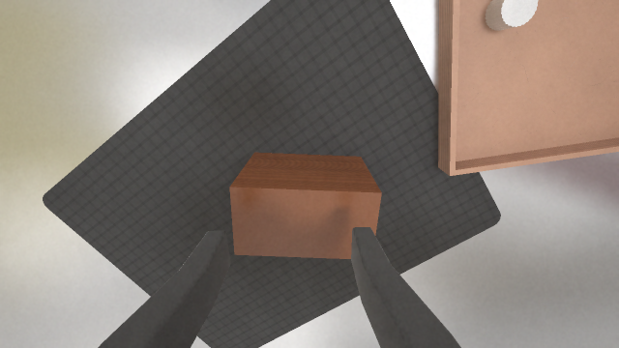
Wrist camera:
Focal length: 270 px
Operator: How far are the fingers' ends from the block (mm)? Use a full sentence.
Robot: The distance from the fingertips to the block is 32 millimeters.
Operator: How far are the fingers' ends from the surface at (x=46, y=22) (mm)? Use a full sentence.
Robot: The distance from the fingertips to the surface at (x=46, y=22) is 239 millimeters.
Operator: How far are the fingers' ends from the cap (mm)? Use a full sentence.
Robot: The distance from the fingertips to the cap is 200 millimeters.
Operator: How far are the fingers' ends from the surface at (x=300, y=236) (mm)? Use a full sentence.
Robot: The distance from the fingertips to the surface at (x=300, y=236) is 35 millimeters.
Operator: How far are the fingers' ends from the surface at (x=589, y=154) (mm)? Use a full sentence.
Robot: The distance from the fingertips to the surface at (x=589, y=154) is 238 millimeters.
